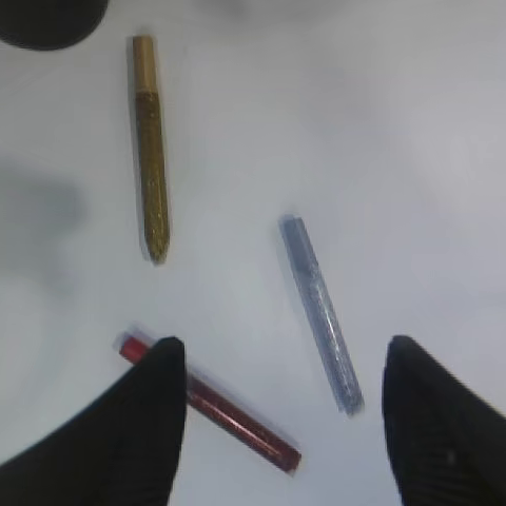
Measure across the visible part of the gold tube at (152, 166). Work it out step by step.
True span ≈ 13.1 cm
Edge pixels: (143, 36), (159, 263)
Span in the image = √((159 − 143)² + (263 − 36)²) = 228 px
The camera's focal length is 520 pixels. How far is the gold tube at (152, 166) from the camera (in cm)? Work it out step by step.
Distance from the camera = focal length × true span ÷ span in the image = 520 × 13.1 ÷ 228 = 29.9 cm
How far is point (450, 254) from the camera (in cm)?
36.6
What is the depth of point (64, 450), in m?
0.075
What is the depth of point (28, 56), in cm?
29.5
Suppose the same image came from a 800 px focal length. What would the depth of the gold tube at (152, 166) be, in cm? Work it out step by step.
Distance from the camera = focal length × true span ÷ span in the image = 800 × 13.1 ÷ 228 = 46.0 cm
